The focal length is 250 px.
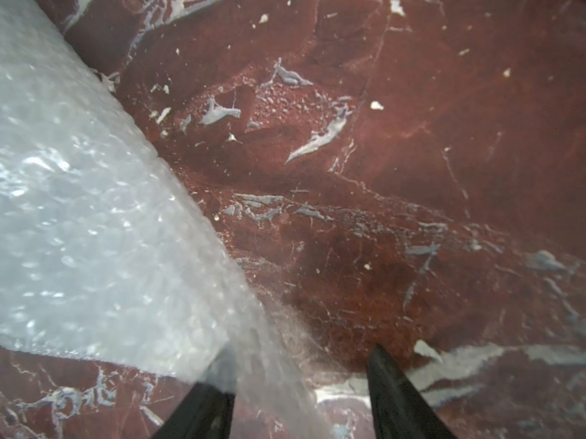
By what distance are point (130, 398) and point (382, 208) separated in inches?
7.46

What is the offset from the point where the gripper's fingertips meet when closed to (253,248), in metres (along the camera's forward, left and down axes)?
(0.036, 0.024, -0.035)

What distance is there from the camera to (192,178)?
0.476 ft

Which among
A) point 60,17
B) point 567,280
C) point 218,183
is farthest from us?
point 60,17

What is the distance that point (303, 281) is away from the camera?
12.2cm

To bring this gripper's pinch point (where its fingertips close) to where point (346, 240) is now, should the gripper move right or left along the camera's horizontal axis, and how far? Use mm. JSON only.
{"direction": "right", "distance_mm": 21}

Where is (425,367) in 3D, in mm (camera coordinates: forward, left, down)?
(104, -56, 59)

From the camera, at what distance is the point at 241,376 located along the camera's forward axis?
121 millimetres

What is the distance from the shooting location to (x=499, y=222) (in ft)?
0.31

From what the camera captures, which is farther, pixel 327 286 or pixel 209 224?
pixel 209 224

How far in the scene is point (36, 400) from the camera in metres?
0.20

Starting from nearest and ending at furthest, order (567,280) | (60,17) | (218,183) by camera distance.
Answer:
(567,280) → (218,183) → (60,17)

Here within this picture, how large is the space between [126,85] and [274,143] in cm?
11.4

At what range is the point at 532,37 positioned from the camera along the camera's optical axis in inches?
3.56

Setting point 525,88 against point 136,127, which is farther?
point 136,127

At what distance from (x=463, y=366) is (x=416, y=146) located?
8.7 centimetres

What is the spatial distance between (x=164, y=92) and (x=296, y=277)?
13.1 centimetres

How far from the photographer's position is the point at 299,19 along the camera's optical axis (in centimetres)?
12.2

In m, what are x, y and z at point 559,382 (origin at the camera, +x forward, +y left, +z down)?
(0.089, -0.098, 0.056)

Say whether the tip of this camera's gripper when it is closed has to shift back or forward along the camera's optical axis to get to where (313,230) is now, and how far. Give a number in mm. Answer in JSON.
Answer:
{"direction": "forward", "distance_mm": 25}

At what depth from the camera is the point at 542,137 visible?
9.0 centimetres

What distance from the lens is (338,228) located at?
0.12m

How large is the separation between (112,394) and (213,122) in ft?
0.58

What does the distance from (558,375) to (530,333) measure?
15 mm

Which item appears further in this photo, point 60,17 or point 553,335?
point 60,17

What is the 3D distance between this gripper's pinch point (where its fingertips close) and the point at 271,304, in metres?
0.04

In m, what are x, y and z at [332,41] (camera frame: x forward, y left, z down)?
(0.117, -0.019, -0.080)
